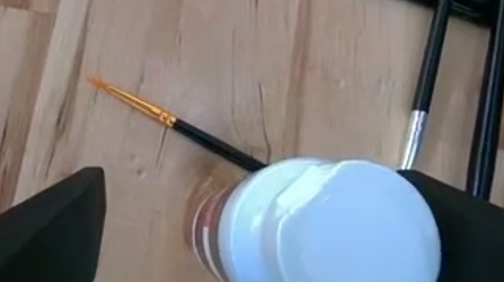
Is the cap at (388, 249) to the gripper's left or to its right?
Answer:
Right
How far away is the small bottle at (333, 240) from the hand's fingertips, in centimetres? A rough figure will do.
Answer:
3 cm
